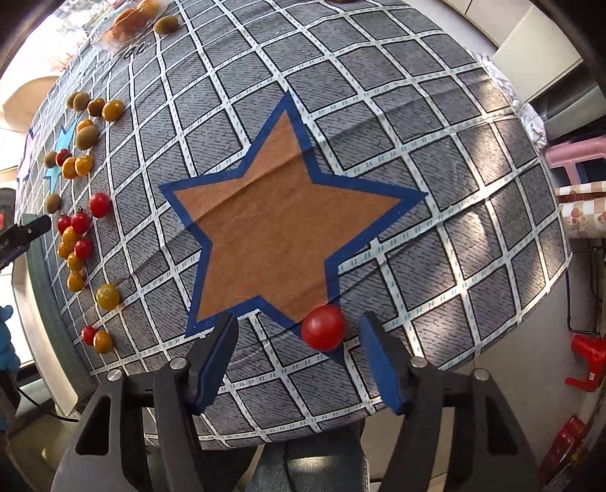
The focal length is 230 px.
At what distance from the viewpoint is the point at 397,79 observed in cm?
10.8

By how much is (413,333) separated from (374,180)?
0.087 metres

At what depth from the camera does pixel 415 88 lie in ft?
0.348

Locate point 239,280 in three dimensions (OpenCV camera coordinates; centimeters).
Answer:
(-3.3, 1.3, 13.1)

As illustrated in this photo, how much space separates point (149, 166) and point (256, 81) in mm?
99

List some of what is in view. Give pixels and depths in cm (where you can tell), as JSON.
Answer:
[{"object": "pink stool", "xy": [580, 159]}, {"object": "red cherry tomato", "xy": [324, 326], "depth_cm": 11.1}, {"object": "orange star", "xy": [273, 231], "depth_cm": 12.6}]

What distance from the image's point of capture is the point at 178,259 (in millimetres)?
138

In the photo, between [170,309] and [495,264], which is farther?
[170,309]

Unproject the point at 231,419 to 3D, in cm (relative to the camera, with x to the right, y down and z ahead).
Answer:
(-4.7, 11.8, 13.5)

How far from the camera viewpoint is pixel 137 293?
0.145 metres

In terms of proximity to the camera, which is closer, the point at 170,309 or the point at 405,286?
the point at 405,286

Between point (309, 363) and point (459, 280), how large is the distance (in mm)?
100

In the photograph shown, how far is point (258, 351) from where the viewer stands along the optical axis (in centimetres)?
13.1

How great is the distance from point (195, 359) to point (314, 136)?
12.5 cm

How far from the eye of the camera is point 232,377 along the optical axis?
13.4cm

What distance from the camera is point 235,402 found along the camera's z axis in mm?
135

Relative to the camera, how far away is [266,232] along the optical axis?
12.7cm
